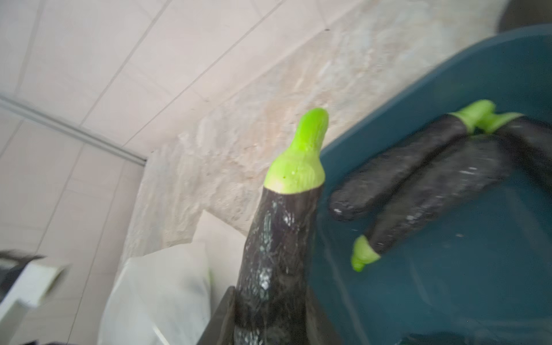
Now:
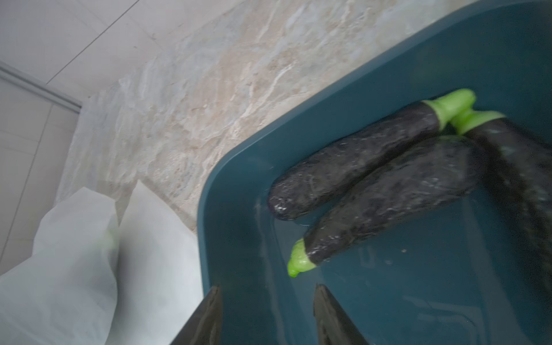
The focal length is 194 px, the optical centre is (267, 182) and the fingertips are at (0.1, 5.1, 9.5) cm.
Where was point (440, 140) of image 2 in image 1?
[470, 139]
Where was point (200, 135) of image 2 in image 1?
[254, 167]
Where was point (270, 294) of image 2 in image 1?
[339, 288]
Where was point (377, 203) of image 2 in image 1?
[426, 193]
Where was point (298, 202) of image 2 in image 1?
[355, 204]
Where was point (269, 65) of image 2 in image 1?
[307, 106]
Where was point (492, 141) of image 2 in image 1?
[516, 134]
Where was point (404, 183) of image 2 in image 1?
[446, 174]
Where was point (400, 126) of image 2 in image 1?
[433, 134]
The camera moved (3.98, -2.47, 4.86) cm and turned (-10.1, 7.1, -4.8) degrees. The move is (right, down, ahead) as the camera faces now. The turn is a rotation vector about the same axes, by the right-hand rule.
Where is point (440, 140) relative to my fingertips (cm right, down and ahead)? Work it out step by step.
In image 1: (470, 139)
Lens distortion: small
With the camera's turn undone = (470, 139) rotated by (10.1, -7.1, 4.8) degrees = (437, 124)
Shift in y = 124 − 140 = -16 px
Pixels from centre = 124 − 182 = -58 px
Depth = (focal length × move down − pixels from centre × move ahead) / shift = (194 × (-2.47) − (-58) × 4.86) / (-16) = (-479.18 − (-281.88)) / (-16) = -197.3 / (-16) = 12.3 cm
Right of the camera ≈ 11.1 cm
Down from the camera ≈ -2.5 cm
Offset = (right, down, depth) − fingertips = (11.1, -2.5, 12.3) − (0.1, 5.1, 9.5) = (11.0, -7.6, 2.8) cm
Is that point where the fingertips would close? no
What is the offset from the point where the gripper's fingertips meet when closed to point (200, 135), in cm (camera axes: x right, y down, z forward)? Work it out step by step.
In image 1: (254, 167)
Lens distortion: small
With the camera's turn undone = (254, 167) rotated by (10.1, -7.1, 4.8) degrees = (232, 129)
Shift in x = 232 − 200 = 32 px
Pixels from centre = 232 − 267 = -35 px
Depth = (focal length × move right − pixels from centre × move ahead) / shift = (194 × 3.98 − (-35) × 4.86) / 32 = (772.12 − (-170.1)) / 32 = 942.22 / 32 = 29.4 cm
Right of the camera ≈ -10.1 cm
Down from the camera ≈ -6.7 cm
Offset = (right, down, depth) − fingertips = (-10.1, -6.7, 29.4) − (0.1, 5.1, 9.5) = (-10.2, -11.8, 19.9) cm
Is that point where the fingertips would close? no
